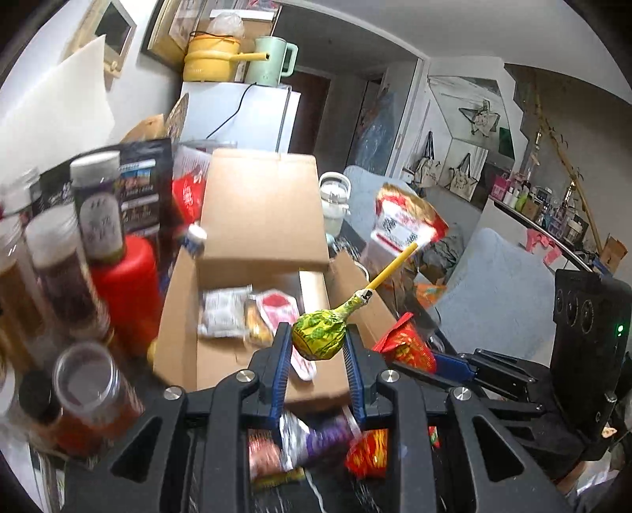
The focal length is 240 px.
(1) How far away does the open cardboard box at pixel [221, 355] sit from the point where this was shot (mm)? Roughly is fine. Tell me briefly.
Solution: Estimated at 317 millimetres.
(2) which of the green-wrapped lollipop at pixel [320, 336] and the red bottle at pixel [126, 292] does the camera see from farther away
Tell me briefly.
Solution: That's the red bottle.
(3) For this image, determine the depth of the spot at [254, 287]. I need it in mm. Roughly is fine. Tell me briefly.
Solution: The depth is 413 millimetres.
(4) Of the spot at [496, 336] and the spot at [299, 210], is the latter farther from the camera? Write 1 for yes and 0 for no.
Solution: 0
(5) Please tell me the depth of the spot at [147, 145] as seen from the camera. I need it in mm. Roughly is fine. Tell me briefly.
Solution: I'd say 257 millimetres.
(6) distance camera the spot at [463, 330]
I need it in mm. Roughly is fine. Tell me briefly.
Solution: Around 660 millimetres.
